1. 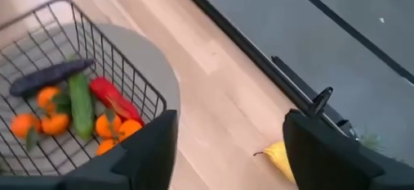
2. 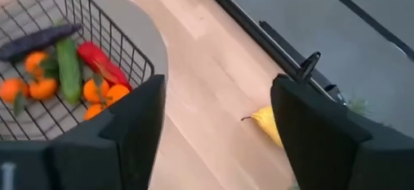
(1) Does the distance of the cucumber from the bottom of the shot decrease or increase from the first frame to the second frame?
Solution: increase
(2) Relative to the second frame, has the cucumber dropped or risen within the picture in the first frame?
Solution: dropped
